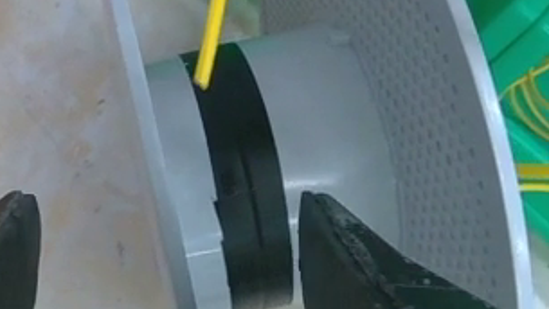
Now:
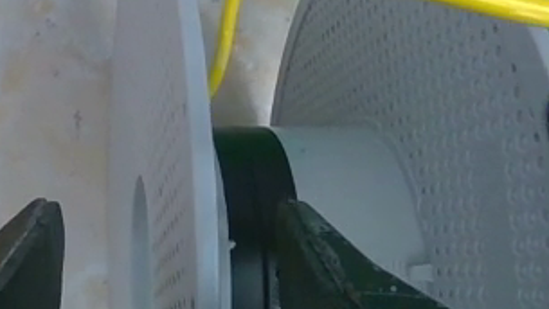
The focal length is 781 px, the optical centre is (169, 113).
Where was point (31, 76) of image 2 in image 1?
[75, 213]
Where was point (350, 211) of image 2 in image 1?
out of view
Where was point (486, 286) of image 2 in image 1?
out of view
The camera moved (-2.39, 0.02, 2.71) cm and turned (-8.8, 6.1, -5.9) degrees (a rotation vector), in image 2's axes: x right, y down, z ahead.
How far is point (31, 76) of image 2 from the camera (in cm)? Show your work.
Same point in image 1: (75, 213)
Lens distortion: small
With the camera's turn undone = (75, 213) rotated by (8.8, -6.1, 5.9) degrees = (-14, 79)
Shift in x = -14 − 31 = -45 px
Pixels from centre = -14 − 169 = -183 px
Depth = (focal length × move right − pixels from centre × move ahead) ÷ shift = (781 × (-2.39) − (-183) × 2.71) ÷ (-45) = (-1866.59 − (-495.93)) ÷ (-45) = -1370.66 ÷ (-45) = 30.5 cm
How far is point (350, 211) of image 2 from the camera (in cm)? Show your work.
Same point in image 1: out of view, so can't triangulate
Depth ≈ 17.7 cm
